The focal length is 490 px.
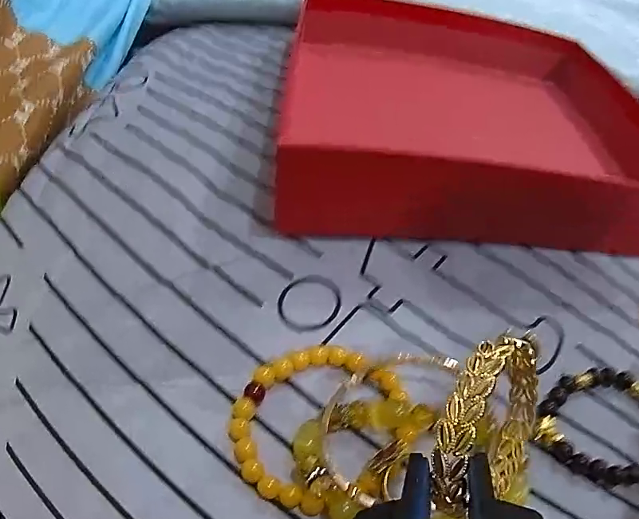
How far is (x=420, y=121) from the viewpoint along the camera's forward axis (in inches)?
12.06

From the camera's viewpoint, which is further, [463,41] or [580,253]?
[463,41]

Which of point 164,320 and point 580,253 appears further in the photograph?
point 580,253

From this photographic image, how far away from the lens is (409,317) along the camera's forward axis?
0.645 ft

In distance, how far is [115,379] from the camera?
16.8cm

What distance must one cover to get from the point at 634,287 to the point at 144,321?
9.33 inches

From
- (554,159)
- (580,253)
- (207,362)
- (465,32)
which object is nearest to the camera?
(207,362)

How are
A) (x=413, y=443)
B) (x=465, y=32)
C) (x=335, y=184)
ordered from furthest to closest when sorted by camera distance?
(x=465, y=32) → (x=335, y=184) → (x=413, y=443)

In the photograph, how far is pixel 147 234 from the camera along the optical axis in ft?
0.720

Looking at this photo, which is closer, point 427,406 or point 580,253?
point 427,406

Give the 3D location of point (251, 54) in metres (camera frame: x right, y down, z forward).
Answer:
(-0.060, -0.161, 0.363)

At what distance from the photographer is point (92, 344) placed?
178 millimetres

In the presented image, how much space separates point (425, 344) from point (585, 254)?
0.375 ft

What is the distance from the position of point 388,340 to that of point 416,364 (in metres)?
0.015

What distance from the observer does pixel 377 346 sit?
18.6cm

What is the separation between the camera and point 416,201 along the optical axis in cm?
20.8

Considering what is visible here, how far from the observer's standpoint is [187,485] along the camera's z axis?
0.474 ft

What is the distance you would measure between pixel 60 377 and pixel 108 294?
4.1 centimetres

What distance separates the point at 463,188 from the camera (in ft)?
0.664

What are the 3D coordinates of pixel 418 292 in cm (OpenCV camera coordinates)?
(4.2, 1.4, 20.6)

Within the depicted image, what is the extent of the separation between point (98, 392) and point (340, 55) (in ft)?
0.989

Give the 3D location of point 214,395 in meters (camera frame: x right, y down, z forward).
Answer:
(-0.039, 0.046, 0.168)

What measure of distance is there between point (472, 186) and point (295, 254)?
0.082m
